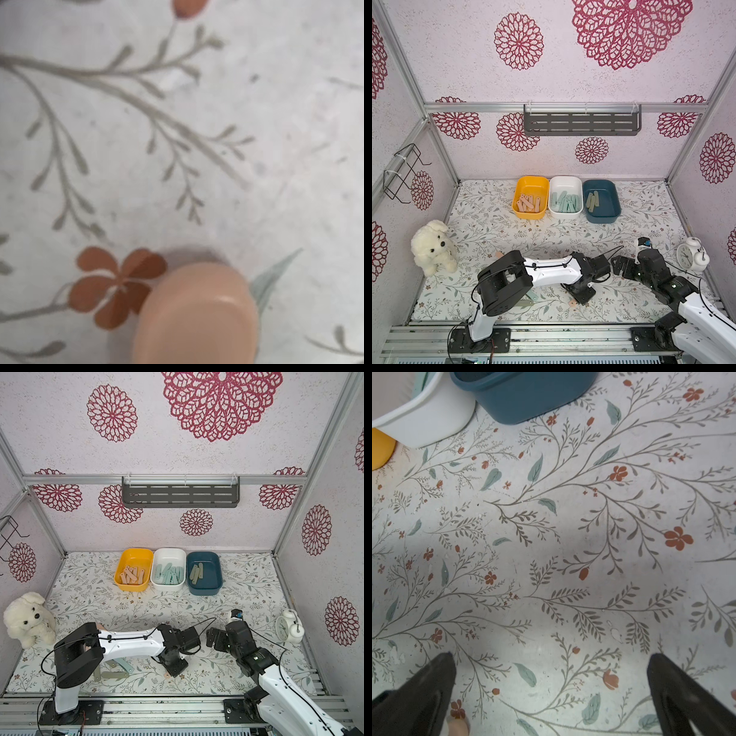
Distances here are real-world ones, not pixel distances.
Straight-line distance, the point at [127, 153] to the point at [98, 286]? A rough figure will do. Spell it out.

one inch

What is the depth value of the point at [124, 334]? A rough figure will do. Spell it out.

three inches

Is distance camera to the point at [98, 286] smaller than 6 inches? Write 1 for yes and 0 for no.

1

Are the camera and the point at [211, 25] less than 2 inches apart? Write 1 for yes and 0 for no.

0

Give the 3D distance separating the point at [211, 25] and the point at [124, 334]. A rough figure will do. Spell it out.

two inches

